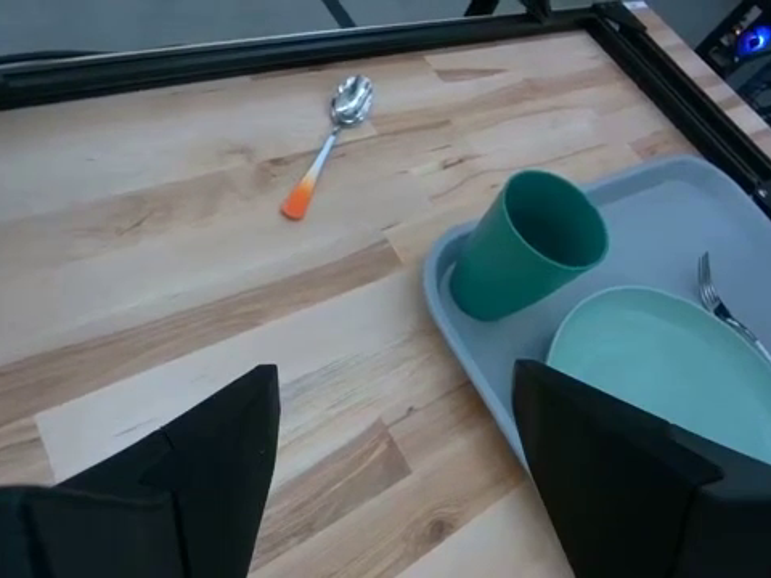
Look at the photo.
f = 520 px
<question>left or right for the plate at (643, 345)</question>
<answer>right</answer>
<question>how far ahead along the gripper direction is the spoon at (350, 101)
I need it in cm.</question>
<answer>40.0 centimeters</answer>
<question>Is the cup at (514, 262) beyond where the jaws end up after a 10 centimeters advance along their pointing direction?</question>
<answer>yes</answer>
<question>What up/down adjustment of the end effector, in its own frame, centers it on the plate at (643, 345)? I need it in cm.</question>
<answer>13.4 centimeters down</answer>
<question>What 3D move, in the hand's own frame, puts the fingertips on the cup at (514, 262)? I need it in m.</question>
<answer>0.096 meters to the right, 0.039 meters down, 0.222 meters forward</answer>
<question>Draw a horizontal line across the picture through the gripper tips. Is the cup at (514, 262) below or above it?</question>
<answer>above</answer>
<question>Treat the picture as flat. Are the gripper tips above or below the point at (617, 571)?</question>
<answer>above</answer>
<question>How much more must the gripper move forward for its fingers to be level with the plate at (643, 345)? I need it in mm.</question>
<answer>299 millimeters</answer>
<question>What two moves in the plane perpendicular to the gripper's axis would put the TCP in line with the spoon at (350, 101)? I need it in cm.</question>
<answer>0.8 centimeters to the left, 5.9 centimeters up</answer>
